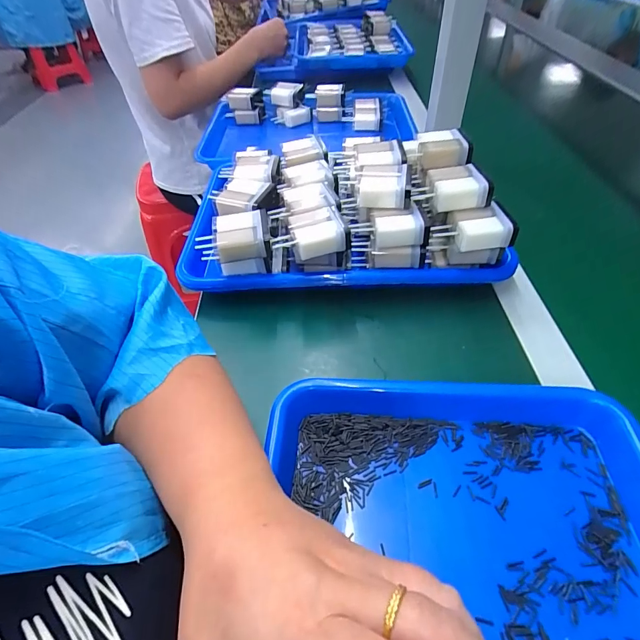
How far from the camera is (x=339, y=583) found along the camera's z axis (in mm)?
144

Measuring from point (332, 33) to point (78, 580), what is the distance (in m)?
1.119

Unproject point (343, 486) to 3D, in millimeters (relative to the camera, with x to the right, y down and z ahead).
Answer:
(16, 112, 263)

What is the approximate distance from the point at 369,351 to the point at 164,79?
74.5 cm

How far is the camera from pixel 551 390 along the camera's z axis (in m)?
0.278

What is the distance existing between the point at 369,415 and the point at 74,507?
0.194 meters

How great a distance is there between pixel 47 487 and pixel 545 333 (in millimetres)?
369

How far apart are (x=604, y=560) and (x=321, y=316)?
264 millimetres

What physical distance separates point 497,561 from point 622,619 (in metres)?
0.065

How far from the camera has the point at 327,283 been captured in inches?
14.42

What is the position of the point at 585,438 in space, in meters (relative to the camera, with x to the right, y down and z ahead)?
(0.191, 0.085, 0.280)

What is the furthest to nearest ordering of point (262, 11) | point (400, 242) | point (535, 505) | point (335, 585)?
point (262, 11) > point (400, 242) > point (535, 505) > point (335, 585)

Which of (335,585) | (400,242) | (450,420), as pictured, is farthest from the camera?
(400,242)

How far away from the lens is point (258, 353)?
35.4cm

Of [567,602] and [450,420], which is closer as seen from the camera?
[567,602]

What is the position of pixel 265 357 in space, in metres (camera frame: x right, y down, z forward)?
(-0.049, 0.034, 0.353)

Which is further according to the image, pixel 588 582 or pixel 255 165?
pixel 255 165

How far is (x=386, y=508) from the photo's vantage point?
25.4cm

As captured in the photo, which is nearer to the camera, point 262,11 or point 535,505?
point 535,505

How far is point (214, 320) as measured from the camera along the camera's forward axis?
1.236ft

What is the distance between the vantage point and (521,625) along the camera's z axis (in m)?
0.210

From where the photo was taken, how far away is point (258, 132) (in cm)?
70.4

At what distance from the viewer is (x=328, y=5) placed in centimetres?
104.1
